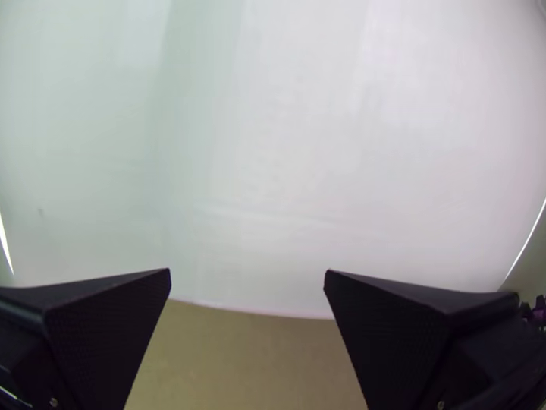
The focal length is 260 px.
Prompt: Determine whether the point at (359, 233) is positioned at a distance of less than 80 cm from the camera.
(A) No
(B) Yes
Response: (B)

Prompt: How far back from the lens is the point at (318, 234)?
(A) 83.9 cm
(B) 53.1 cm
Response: (B)

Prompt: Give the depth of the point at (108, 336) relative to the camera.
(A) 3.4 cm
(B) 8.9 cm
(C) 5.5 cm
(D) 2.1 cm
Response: (C)

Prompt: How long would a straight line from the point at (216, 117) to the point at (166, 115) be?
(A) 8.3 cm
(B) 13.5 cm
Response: (A)

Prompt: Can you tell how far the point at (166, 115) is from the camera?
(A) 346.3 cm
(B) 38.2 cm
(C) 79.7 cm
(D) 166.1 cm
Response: (B)

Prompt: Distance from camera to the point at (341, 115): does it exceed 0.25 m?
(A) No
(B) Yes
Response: (B)

